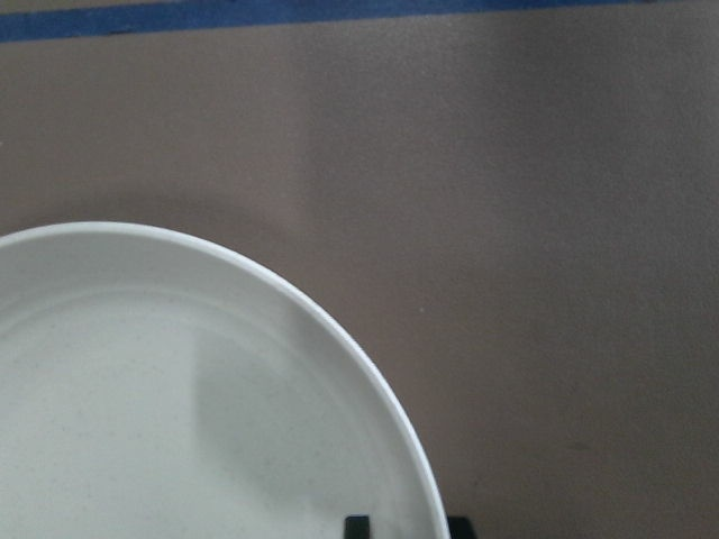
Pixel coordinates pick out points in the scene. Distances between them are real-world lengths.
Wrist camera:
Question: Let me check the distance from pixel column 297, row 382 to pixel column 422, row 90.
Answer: ~9.9cm

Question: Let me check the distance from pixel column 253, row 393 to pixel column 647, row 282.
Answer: ~12.5cm

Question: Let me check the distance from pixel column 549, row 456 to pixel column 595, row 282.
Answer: ~5.5cm

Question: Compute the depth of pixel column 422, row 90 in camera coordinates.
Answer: 16.4cm or so.

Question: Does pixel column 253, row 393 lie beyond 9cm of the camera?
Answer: yes

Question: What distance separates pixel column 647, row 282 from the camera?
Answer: Looks like 15.6cm.

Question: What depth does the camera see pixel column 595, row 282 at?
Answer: Around 15.8cm.

